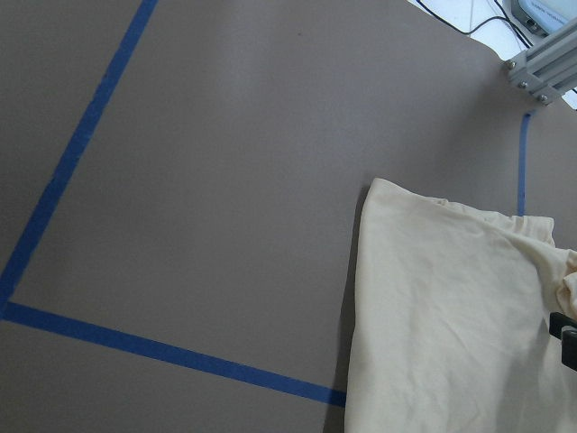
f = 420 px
- Give the depth of the spot at (386, 117) relative to the camera. Answer in millimeters. No need to be exact.
- around 388 mm
- Distance of the spot at (477, 368) from the lens (millimeters)? No need to be exact.
- around 349 mm
- the camera and the spot at (296, 105) less than 600 mm apart?
- yes
